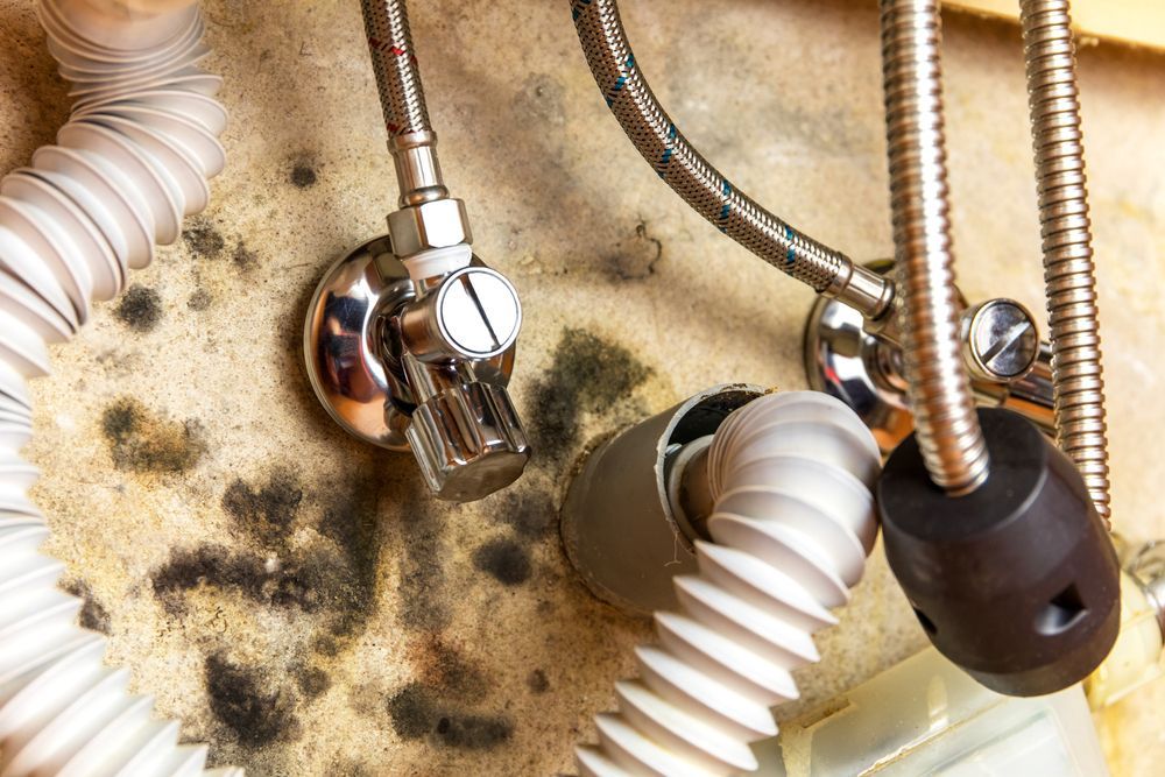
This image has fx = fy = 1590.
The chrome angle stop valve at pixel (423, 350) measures 2 in across.
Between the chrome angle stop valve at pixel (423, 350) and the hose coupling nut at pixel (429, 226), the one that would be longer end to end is the chrome angle stop valve.
